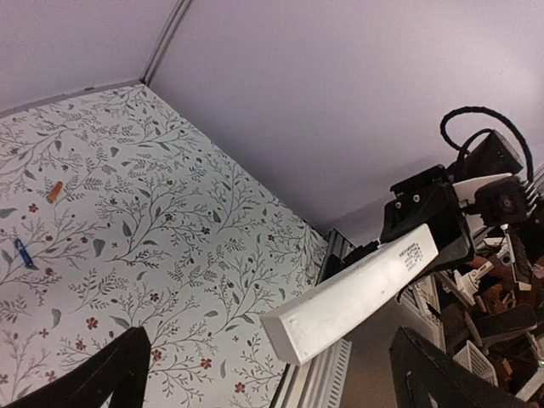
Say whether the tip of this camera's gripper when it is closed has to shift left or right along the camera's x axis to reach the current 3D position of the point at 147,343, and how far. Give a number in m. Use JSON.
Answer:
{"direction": "left", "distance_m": 0.047}

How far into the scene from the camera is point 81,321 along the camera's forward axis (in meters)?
0.30

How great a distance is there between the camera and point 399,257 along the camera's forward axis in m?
0.18

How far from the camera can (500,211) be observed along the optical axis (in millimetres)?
186

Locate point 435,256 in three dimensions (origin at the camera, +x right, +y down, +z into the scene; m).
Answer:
(0.131, 0.045, 0.201)

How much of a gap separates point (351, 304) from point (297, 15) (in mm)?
683

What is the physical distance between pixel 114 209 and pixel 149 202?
0.235ft

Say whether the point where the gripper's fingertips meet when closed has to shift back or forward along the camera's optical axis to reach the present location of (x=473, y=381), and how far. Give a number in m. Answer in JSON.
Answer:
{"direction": "back", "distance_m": 0.040}

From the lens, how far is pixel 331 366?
0.48 meters

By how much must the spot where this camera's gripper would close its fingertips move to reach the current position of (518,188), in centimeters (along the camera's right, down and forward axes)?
(18.9, -6.1, 7.1)

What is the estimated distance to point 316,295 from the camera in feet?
0.47

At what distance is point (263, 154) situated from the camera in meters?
0.80

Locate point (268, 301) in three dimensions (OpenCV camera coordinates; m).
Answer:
(-0.002, 0.187, 0.514)

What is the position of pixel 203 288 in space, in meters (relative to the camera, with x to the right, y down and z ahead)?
(-0.108, 0.145, 0.453)

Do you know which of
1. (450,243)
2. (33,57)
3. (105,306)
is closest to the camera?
(450,243)

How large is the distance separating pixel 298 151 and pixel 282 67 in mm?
225

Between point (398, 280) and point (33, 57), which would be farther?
point (33, 57)

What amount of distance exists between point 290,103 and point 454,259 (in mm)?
590

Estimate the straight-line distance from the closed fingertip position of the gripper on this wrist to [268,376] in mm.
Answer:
386

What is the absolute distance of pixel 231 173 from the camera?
0.72 metres

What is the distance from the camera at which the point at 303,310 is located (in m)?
0.14

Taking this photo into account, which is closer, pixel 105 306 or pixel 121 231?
pixel 105 306

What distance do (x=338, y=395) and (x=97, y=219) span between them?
52.2cm

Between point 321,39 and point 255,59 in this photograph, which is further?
point 255,59

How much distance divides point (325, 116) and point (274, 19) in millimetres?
284

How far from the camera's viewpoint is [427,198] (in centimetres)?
22.3

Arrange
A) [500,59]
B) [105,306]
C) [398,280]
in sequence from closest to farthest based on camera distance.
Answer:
[398,280], [105,306], [500,59]
